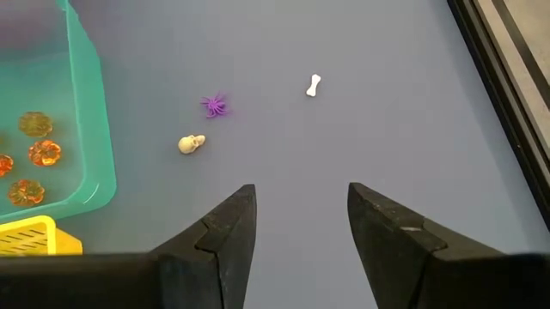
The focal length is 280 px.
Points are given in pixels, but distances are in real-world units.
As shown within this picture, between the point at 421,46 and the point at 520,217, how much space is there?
0.688 ft

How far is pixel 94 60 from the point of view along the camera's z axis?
0.894ft

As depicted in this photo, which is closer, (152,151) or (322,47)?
(152,151)

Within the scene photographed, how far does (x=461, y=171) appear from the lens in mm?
281

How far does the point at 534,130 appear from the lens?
0.947 ft

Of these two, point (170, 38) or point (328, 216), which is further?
point (170, 38)

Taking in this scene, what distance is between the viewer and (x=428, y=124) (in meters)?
0.295

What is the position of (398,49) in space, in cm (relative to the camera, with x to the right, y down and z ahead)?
(14.7, -12.4, 32.5)

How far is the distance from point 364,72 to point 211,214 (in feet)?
0.929

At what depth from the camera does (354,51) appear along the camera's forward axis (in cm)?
31.9

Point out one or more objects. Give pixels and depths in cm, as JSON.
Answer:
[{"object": "white skull", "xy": [191, 143], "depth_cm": 25.7}, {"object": "white bone", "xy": [314, 85], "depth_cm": 29.4}, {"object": "purple spider", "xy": [214, 105], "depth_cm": 27.9}]

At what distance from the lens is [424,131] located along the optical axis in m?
0.292

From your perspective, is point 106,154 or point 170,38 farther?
point 170,38

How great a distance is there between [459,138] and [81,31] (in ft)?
1.267

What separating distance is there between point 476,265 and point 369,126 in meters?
0.255

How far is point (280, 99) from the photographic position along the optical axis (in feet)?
0.956

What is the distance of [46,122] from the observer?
0.842 ft

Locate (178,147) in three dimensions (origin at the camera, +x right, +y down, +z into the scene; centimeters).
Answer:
(-9.1, -0.8, 26.8)
